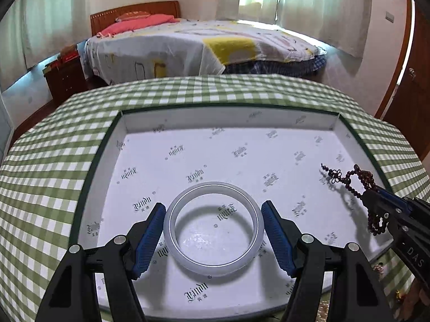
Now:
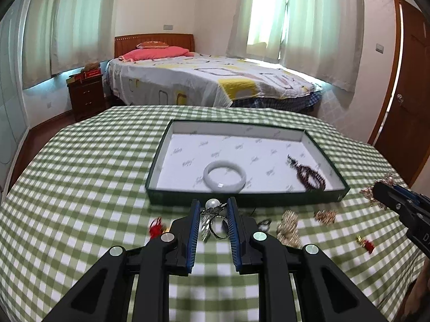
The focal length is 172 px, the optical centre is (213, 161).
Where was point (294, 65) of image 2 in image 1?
[294, 26]
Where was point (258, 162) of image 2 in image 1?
[277, 186]
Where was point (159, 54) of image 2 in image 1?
[140, 24]
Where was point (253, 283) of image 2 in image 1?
out of view
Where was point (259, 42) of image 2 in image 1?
[253, 2]
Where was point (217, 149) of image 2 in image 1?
[200, 163]
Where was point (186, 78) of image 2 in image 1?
[162, 43]
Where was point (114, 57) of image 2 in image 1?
[92, 35]
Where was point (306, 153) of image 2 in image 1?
[344, 153]
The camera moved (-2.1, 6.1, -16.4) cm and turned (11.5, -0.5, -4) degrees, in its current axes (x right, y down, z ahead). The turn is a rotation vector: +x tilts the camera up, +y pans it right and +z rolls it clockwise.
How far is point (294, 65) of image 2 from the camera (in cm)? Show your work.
Match in image 1: (294, 26)
Lens distortion: too large to triangulate
Depth ≈ 145.9 cm
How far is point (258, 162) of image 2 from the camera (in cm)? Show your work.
Match in image 1: (277, 186)
Lens distortion: small
With the camera's turn undone = (277, 186) rotated by (-11.5, 0.5, 4) degrees = (279, 228)
Parallax in y = 228 − 162 = 66 px
Pixels from centre = 228 − 161 = 67 px
Depth = (focal length × move down − pixels from centre × move ahead) ÷ parallax = (172 × 6.1 − 67 × (-16.4)) ÷ 66 = (1049.2 − (-1098.8)) ÷ 66 = 2148 ÷ 66 = 32.5 cm
